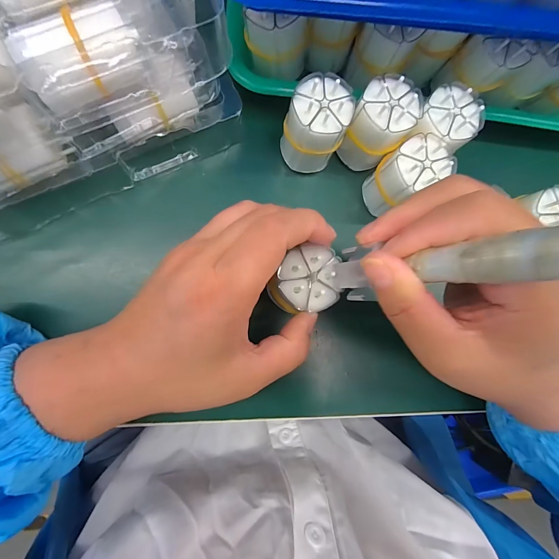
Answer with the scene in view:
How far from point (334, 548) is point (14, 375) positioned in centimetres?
19.7

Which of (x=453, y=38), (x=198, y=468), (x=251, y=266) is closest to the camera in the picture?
(x=251, y=266)

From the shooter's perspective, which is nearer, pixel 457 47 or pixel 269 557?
pixel 269 557

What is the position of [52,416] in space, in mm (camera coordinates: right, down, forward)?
(-109, 66, 149)

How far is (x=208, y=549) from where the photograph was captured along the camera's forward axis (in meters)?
0.17

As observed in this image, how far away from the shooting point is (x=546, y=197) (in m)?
0.20

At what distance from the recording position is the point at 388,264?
134mm

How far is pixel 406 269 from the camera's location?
0.13m

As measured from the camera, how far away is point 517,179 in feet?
0.94

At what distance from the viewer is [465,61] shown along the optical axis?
0.21 m

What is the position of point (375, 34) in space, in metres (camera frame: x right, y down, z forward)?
(0.061, -0.156, 0.197)

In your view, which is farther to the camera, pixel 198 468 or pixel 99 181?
pixel 198 468

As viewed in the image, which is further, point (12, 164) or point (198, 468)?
point (198, 468)

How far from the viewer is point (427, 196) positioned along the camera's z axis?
0.14 m

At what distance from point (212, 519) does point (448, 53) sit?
1.125 ft

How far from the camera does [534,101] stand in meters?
0.25

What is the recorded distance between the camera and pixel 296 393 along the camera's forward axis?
0.24 meters

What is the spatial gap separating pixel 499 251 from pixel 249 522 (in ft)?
0.65

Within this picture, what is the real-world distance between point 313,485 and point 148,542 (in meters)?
0.10

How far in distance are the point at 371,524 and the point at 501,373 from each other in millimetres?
133

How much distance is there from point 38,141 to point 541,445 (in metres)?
0.35

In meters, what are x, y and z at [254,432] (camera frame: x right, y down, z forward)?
(-0.024, 0.145, 0.295)

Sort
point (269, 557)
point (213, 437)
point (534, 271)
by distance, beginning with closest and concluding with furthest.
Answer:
point (534, 271)
point (269, 557)
point (213, 437)
